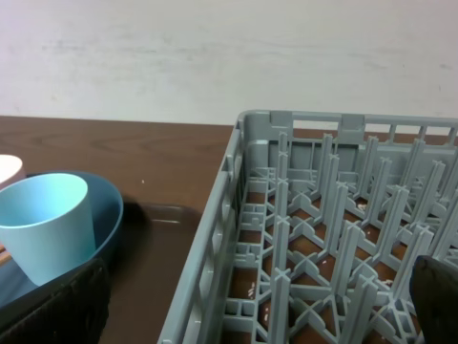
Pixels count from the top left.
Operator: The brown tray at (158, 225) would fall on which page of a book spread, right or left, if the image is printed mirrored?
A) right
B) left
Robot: A
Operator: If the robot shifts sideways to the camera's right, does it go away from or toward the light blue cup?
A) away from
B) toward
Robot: A
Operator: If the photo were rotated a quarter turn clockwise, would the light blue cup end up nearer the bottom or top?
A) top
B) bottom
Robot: A
